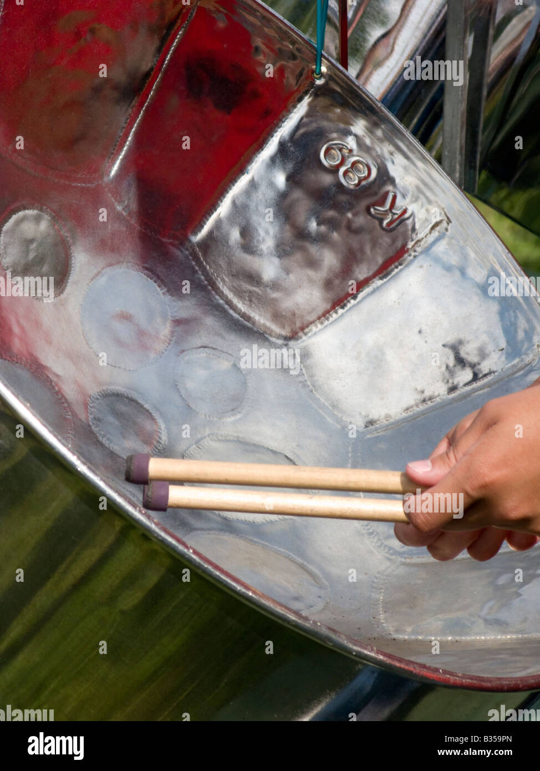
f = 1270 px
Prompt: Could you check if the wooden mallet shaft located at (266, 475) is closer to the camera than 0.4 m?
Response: no

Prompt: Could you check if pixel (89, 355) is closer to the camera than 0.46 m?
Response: no

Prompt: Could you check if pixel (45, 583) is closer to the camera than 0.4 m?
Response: no

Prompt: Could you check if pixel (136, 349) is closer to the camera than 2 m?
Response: yes

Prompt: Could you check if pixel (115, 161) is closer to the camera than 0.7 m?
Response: no

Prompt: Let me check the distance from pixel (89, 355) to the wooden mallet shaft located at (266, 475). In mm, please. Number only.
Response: 266

